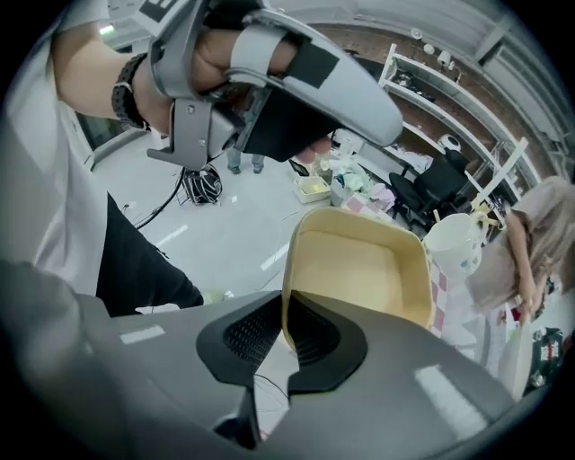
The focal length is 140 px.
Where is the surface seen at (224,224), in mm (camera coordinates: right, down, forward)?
(-538, -15, 1089)

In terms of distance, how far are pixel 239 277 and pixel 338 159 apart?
158.6 centimetres

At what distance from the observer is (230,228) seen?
1.073 metres

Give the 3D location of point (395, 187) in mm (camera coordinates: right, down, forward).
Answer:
(1150, -410, 1185)

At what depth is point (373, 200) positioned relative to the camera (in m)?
1.192

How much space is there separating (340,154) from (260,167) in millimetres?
1234

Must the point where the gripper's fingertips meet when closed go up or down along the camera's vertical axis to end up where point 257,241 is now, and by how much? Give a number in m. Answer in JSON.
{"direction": "down", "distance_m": 0.068}

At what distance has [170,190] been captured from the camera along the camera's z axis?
46.61 inches

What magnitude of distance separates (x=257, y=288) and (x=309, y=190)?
112.6 centimetres

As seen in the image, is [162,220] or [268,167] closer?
[162,220]

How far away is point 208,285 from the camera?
2.656 feet

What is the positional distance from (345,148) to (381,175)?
2.370 feet

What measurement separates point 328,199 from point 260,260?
99.0 centimetres

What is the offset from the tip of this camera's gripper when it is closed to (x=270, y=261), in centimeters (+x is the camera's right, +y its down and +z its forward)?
(-11.4, 21.1, 86.0)

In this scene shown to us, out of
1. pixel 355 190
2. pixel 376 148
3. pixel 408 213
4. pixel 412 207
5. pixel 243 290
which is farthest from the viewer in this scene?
pixel 376 148

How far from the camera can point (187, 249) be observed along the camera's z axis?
0.914m

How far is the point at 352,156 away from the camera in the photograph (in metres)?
1.985

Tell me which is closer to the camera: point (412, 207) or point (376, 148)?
point (412, 207)

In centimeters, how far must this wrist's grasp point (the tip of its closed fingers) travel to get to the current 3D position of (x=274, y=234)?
100.0

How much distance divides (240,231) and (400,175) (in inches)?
73.59

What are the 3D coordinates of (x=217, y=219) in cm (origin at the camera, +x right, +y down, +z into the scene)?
(-60.5, -5.4, 110.1)

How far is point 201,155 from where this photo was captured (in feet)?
0.297

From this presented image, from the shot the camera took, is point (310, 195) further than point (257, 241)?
Yes

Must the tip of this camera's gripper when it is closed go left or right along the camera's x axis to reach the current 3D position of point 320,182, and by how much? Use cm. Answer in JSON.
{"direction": "right", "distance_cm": 37.9}

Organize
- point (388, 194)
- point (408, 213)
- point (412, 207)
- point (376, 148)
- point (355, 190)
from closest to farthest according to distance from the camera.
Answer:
point (355, 190), point (412, 207), point (388, 194), point (408, 213), point (376, 148)

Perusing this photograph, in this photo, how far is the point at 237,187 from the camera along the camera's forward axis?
4.426 ft

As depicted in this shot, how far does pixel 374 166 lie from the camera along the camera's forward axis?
6.479 feet
